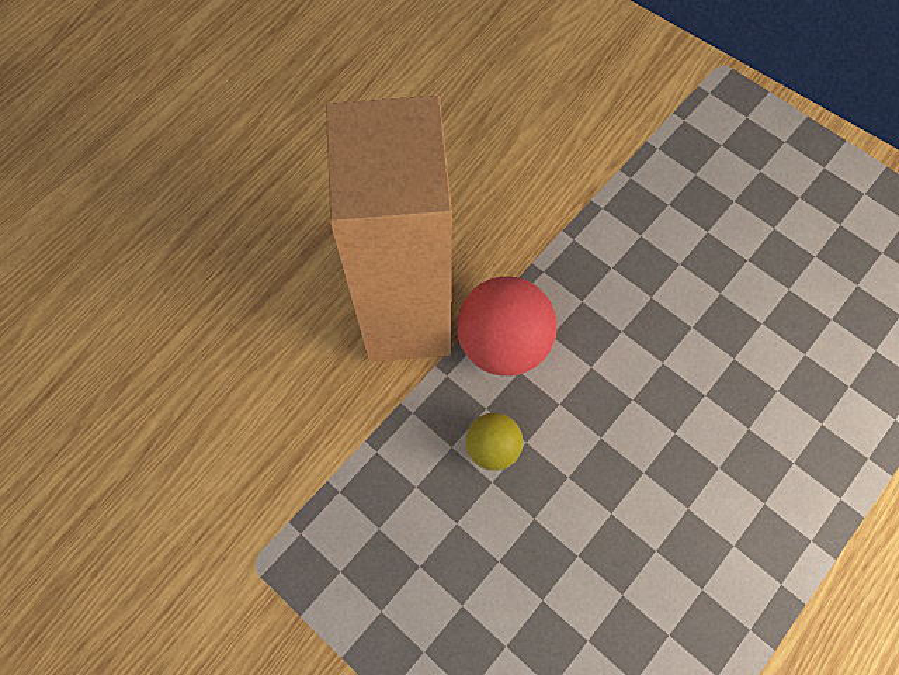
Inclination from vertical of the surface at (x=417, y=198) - 90 deg
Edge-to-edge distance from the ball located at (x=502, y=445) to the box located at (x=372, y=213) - 5.7 centimetres
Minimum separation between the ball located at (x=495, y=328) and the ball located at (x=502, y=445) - 2.7 centimetres
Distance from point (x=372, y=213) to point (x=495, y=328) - 15.8 centimetres
